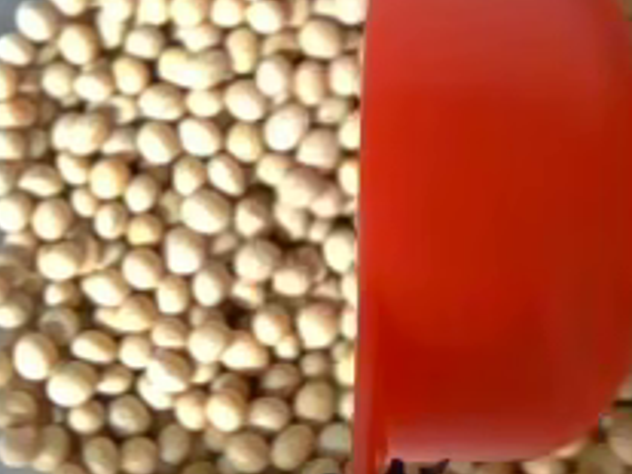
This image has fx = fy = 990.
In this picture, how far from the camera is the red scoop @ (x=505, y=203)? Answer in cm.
It's about 9.2 cm away.
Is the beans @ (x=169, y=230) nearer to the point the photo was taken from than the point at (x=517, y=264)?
no
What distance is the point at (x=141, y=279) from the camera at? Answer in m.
0.157 m from the camera.
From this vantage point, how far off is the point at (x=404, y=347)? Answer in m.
Close to 0.091 m.
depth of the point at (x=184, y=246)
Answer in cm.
15.6 cm, roughly.
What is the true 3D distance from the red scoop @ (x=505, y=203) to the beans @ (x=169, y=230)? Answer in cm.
About 8.0 cm apart.
